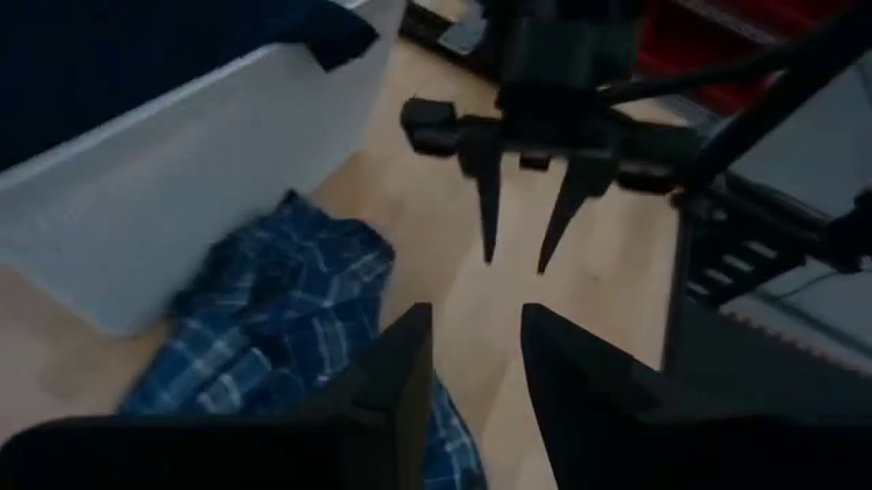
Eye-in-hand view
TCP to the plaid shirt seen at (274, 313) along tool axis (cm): 21.6
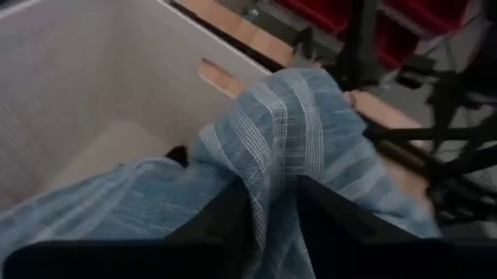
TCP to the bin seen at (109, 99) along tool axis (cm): 23.5
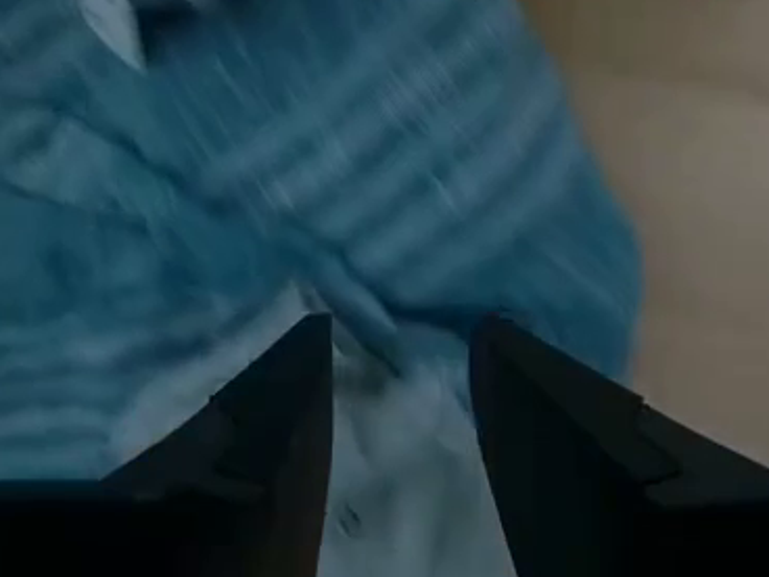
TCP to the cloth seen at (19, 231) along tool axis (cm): 13.7
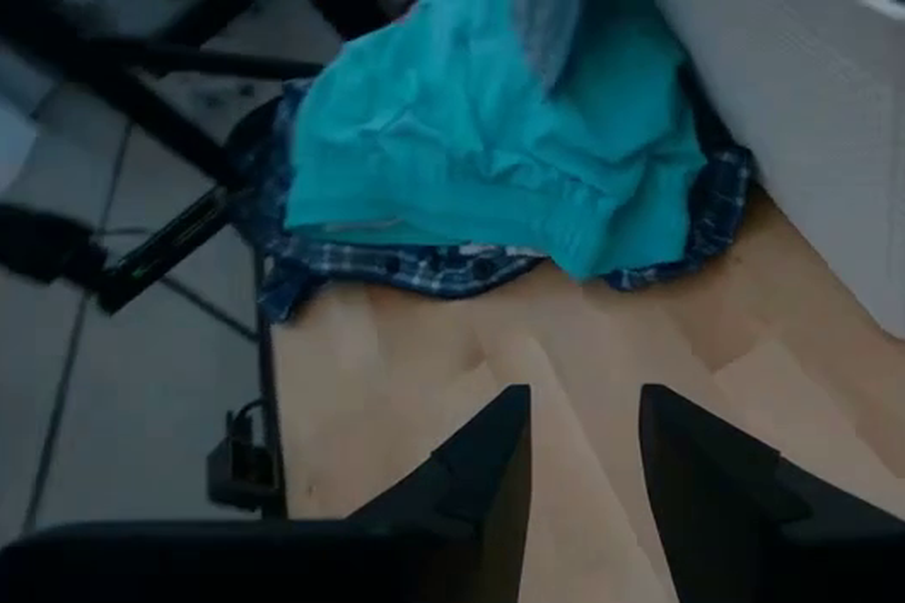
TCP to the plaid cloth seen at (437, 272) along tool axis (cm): 36.6
